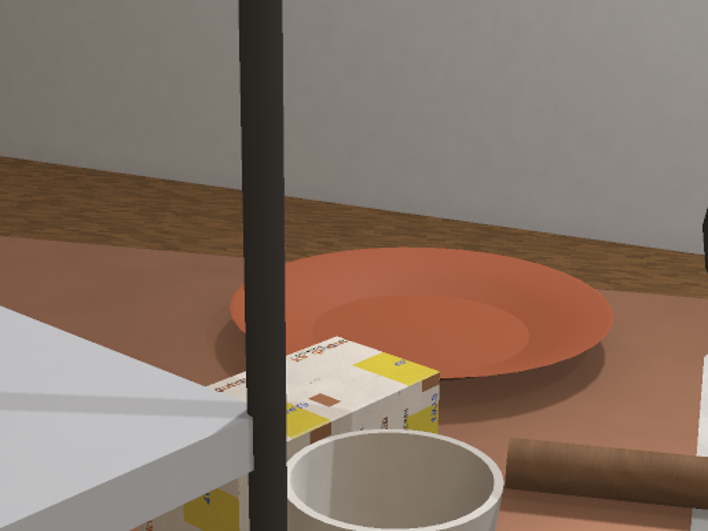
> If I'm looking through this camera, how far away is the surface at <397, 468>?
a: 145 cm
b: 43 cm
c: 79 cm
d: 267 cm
b
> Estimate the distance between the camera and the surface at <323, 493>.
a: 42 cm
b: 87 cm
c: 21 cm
a
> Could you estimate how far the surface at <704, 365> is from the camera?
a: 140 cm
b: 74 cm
b
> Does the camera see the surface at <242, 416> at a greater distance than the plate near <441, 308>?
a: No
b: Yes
a
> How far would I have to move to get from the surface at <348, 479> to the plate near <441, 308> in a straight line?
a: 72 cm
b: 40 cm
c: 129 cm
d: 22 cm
b
